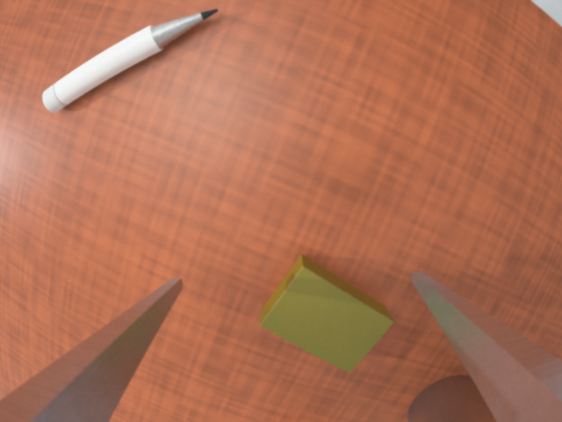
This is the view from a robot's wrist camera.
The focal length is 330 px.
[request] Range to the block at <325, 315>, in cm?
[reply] approx. 15.6 centimetres
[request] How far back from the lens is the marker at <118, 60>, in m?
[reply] approx. 0.142 metres
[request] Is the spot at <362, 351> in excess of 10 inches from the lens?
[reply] no
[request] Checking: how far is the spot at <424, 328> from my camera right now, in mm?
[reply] approx. 177 millimetres
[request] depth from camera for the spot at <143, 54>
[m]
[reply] approx. 0.144 metres
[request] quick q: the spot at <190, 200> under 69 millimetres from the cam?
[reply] no
